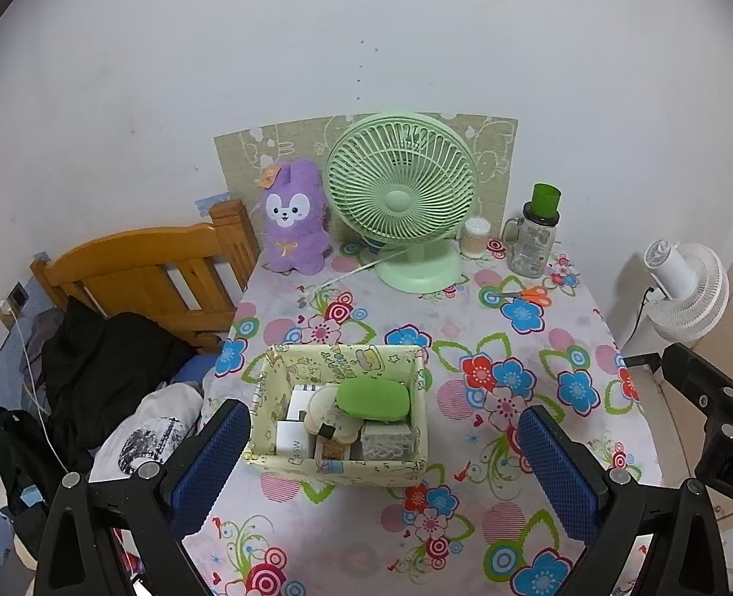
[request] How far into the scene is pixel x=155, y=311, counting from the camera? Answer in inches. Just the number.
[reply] 34.0
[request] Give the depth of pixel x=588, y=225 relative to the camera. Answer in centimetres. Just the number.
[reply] 65.8
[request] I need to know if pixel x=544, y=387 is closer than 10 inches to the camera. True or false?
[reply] false
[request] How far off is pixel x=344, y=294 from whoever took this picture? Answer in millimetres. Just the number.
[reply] 605
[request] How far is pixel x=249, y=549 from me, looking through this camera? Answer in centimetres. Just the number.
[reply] 29.7
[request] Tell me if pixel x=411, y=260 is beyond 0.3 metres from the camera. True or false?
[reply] true
